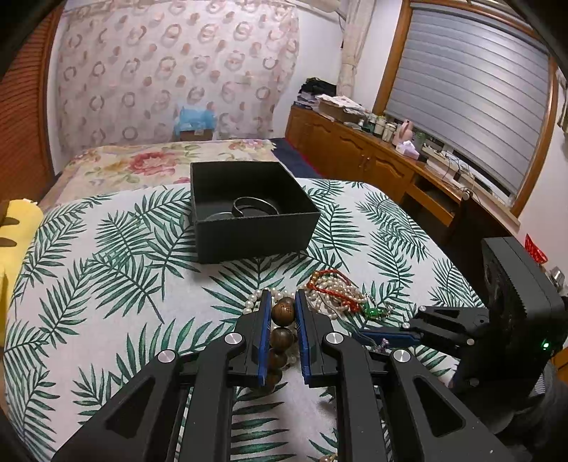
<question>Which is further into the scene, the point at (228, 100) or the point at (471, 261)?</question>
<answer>point at (228, 100)</answer>
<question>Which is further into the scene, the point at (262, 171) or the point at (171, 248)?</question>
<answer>point at (262, 171)</answer>
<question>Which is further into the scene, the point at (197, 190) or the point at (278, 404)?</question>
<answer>point at (197, 190)</answer>
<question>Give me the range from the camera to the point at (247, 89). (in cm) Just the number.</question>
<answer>166.9</answer>
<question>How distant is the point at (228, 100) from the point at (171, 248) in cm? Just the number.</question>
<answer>201.4</answer>
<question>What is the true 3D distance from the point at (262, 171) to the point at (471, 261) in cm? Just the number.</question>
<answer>83.2</answer>
